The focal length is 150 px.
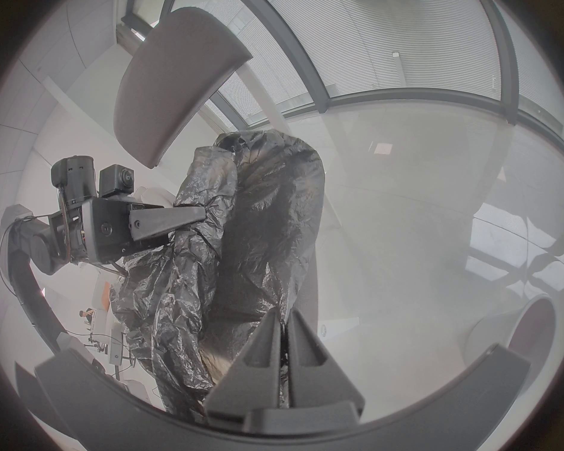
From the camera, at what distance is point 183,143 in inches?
76.67

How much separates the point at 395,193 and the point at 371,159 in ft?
0.783

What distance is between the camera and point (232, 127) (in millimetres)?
2177

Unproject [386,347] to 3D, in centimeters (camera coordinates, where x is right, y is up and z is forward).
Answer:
(31.0, -35.9, 32.4)

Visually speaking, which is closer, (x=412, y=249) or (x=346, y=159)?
(x=412, y=249)

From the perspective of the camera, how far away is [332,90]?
104.0 centimetres

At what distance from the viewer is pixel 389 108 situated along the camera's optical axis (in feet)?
2.410

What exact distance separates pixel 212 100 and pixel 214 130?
1.786 ft

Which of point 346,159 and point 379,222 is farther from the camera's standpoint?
point 346,159

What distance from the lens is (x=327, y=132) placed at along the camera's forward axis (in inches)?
38.38

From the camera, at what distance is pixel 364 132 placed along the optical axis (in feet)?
2.507

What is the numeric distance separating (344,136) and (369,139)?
17.9cm

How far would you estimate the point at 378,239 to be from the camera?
19.48 inches

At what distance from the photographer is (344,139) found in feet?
2.752

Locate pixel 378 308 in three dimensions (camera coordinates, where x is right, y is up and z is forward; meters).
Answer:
(0.301, -0.257, 0.395)

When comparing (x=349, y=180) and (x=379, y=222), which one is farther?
(x=349, y=180)

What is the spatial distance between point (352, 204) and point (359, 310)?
413mm

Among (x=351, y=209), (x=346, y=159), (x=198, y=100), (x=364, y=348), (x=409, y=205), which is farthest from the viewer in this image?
(x=346, y=159)

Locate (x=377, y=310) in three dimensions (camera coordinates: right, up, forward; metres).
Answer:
(0.298, -0.263, 0.394)

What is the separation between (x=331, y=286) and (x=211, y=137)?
9.062 feet

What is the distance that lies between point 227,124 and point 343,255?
266.4cm

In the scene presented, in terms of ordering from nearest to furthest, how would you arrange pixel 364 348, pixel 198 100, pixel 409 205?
1. pixel 198 100
2. pixel 364 348
3. pixel 409 205

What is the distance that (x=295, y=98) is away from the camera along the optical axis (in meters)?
1.311
